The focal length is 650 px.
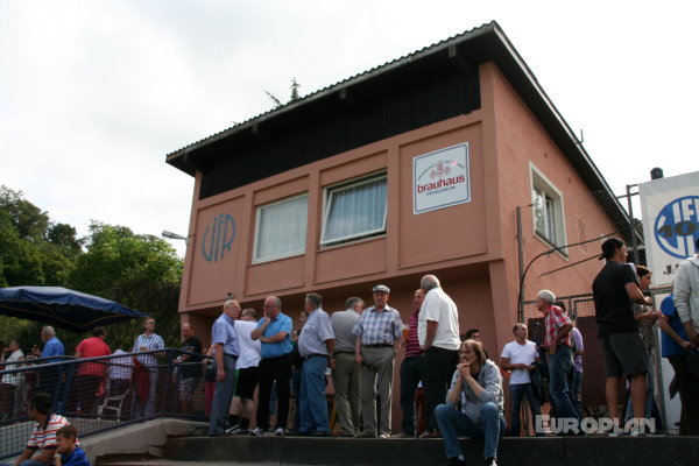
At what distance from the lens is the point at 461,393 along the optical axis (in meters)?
6.16

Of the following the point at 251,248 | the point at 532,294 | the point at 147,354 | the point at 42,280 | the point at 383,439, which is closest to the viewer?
the point at 383,439

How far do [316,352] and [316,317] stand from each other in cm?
44

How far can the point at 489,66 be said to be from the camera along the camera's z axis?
11.6 metres

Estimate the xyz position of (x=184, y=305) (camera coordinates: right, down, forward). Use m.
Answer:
(-3.90, 1.72, 15.30)

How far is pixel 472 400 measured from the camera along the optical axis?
6.02m

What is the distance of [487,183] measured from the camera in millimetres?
10859

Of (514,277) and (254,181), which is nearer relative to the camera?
(514,277)

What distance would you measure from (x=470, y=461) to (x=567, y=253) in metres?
8.14

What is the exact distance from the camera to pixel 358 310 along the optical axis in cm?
861

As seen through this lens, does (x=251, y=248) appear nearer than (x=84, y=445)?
No

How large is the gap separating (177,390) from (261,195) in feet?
20.6

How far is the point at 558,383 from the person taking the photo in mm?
7418

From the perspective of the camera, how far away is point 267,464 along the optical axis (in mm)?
7301

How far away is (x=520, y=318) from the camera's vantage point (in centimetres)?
1041

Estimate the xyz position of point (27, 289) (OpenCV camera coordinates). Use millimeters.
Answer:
(-5682, 997, 11398)

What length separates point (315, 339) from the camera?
8031mm

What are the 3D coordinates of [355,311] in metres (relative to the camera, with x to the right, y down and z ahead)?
(0.08, 1.04, 8.53)

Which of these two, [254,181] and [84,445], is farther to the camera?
[254,181]

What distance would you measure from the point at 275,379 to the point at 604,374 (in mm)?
4507

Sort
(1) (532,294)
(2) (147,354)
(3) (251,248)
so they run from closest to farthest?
(2) (147,354) < (1) (532,294) < (3) (251,248)

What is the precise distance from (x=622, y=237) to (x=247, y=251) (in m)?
9.54

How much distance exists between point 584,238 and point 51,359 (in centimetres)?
1080
